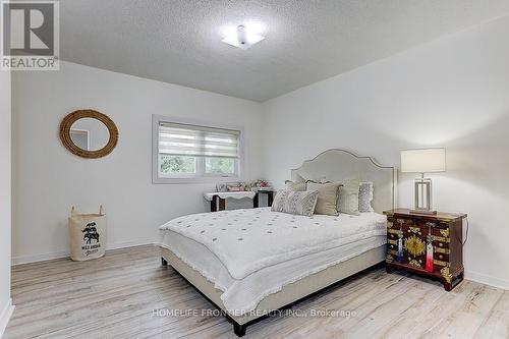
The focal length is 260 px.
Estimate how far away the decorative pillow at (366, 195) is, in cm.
333.4
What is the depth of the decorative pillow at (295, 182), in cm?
369.3
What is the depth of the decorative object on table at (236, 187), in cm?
486.5
